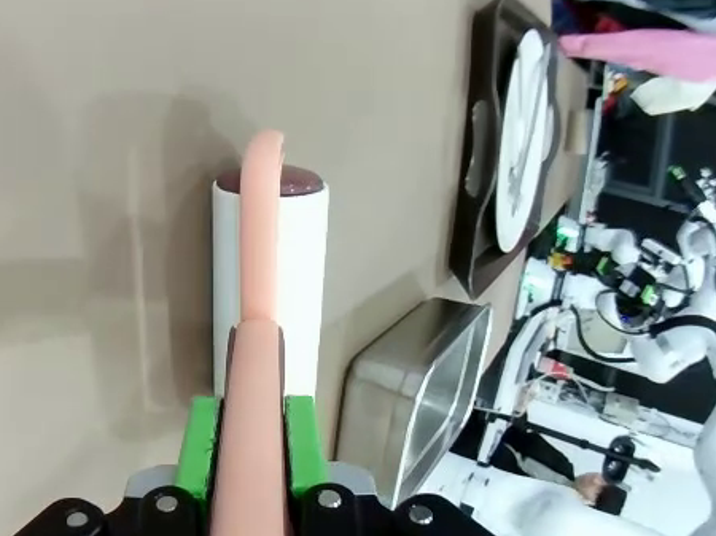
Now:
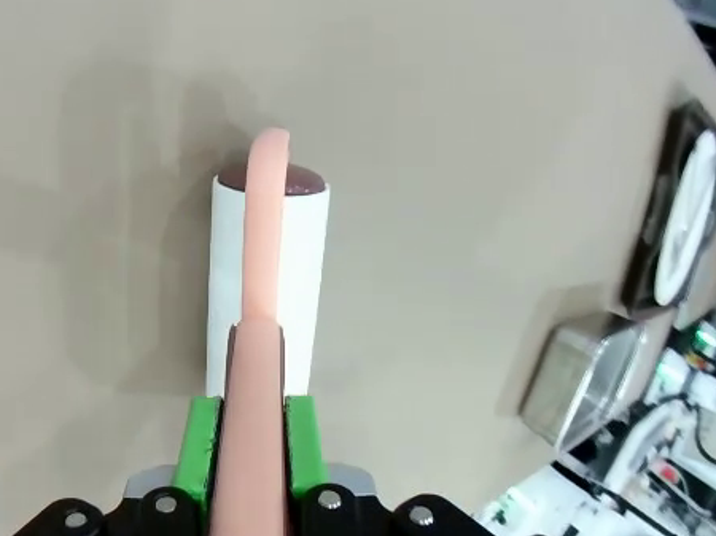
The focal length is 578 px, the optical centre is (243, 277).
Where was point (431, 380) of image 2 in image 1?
out of view
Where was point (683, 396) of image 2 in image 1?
[555, 302]
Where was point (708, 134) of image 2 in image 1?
[532, 34]
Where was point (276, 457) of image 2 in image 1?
moved
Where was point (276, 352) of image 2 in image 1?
moved
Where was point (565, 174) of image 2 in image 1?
[303, 156]
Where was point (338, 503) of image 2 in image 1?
on the gripper
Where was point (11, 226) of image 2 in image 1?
out of view
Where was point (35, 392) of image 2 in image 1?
out of view
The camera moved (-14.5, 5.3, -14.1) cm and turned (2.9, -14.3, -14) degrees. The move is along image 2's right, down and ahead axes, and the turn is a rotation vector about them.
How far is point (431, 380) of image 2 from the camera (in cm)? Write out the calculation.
Same point in image 1: out of view, so can't triangulate
Estimated depth ≈ 39.1 cm
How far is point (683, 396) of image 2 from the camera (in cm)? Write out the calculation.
Same point in image 1: (555, 302)
Lens distortion: too large to triangulate
Estimated depth ≈ 157.9 cm
